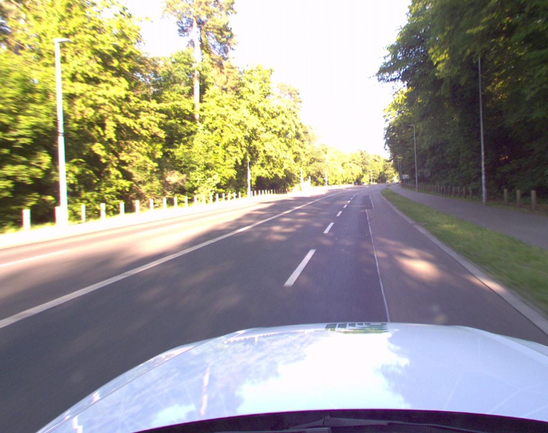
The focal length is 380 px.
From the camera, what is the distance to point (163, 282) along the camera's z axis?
22.0ft

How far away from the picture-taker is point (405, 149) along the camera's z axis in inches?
2463

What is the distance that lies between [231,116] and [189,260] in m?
32.7

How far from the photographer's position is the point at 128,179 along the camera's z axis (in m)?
28.9

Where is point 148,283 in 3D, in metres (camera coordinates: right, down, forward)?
(-1.87, 1.01, 6.59)

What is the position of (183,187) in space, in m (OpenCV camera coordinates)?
(-7.79, -2.79, 36.92)

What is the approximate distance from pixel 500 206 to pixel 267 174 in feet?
121

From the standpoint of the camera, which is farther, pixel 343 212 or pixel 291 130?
pixel 291 130

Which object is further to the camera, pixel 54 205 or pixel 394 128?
pixel 394 128

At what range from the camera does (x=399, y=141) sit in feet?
218

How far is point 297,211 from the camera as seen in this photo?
858 inches

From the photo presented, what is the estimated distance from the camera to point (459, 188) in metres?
27.0

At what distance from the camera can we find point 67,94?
22500mm

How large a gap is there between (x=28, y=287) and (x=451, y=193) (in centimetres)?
3347

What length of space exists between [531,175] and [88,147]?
2500 cm

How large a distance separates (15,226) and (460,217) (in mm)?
20514

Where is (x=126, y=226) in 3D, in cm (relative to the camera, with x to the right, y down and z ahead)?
(-564, 29, 1683)

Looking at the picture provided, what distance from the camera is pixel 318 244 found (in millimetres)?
9753

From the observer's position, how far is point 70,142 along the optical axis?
22511mm

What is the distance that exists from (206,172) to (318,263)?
32.2m

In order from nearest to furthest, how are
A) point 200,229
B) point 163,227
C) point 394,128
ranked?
point 200,229
point 163,227
point 394,128

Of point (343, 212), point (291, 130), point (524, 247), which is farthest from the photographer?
point (291, 130)

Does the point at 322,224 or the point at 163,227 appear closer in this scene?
the point at 322,224
